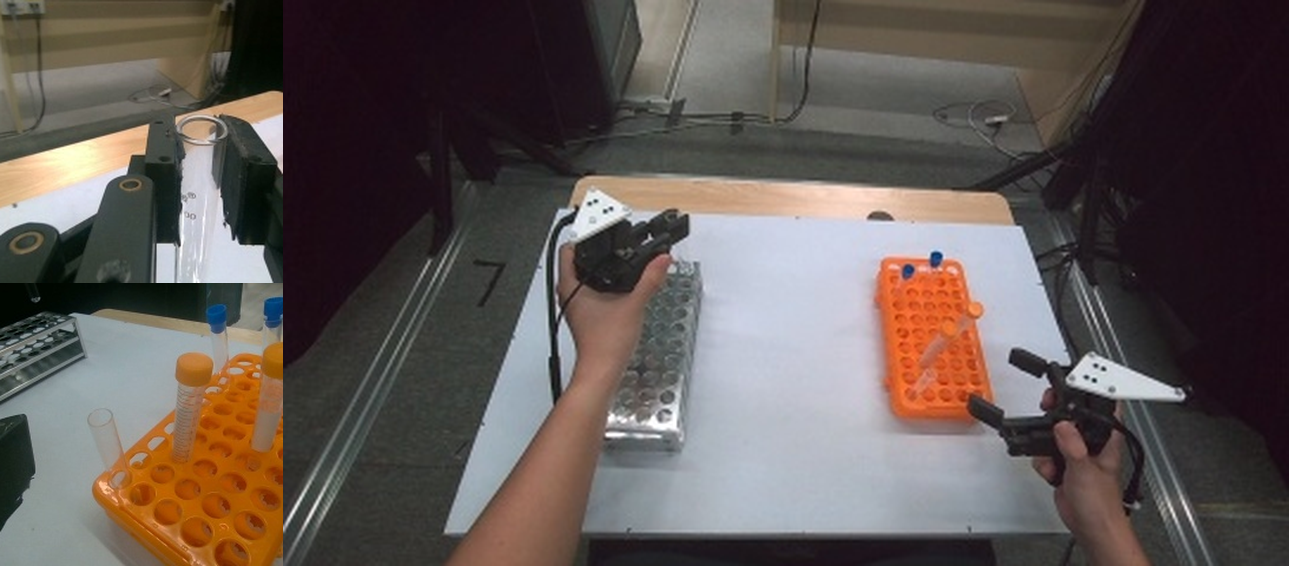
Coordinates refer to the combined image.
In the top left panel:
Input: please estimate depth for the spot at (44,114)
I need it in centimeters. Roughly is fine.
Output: 176 centimeters or so.
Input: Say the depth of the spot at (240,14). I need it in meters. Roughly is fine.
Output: I'd estimate 1.35 meters.
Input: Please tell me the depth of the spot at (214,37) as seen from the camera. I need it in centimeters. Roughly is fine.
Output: Approximately 175 centimeters.
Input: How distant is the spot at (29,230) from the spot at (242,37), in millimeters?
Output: Around 1485 millimeters, point to point.
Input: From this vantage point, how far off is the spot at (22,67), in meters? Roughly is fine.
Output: 1.43 meters or so.
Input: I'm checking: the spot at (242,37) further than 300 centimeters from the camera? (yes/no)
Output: No.
